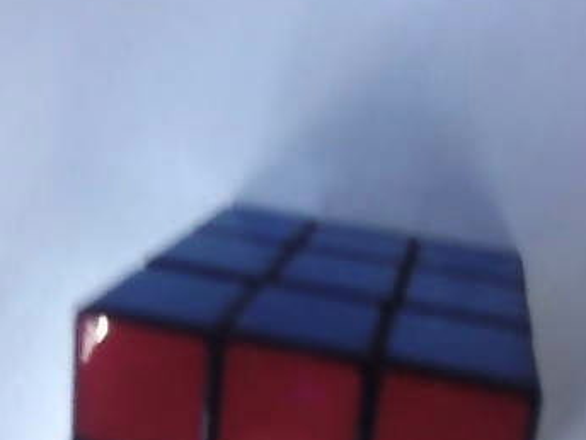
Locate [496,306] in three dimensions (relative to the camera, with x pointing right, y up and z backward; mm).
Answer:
(30, -13, -114)

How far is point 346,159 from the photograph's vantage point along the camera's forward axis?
145 millimetres

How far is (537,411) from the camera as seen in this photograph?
8.9 cm

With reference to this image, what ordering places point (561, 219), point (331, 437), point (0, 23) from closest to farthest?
point (331, 437) → point (561, 219) → point (0, 23)

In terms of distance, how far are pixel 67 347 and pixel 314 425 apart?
3.60 inches

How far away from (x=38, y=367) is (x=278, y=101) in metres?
0.082

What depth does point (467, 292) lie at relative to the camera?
0.119 metres

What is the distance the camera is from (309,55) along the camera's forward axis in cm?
14.3

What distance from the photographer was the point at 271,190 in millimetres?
150

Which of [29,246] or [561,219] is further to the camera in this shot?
[29,246]

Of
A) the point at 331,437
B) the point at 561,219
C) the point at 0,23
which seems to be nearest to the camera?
the point at 331,437

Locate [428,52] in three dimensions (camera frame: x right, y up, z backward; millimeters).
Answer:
(24, 30, -137)

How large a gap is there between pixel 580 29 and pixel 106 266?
103 millimetres

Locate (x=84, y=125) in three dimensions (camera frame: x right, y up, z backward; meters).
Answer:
(-0.042, 0.019, -0.158)

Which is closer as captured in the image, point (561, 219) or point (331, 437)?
point (331, 437)

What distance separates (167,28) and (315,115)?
3.3cm

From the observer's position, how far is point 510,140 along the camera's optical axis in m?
0.137

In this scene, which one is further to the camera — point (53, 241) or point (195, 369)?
point (53, 241)

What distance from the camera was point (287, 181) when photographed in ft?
0.489

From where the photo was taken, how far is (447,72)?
0.137m

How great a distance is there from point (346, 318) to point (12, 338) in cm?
9.9

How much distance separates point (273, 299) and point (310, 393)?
17 millimetres

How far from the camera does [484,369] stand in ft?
0.302
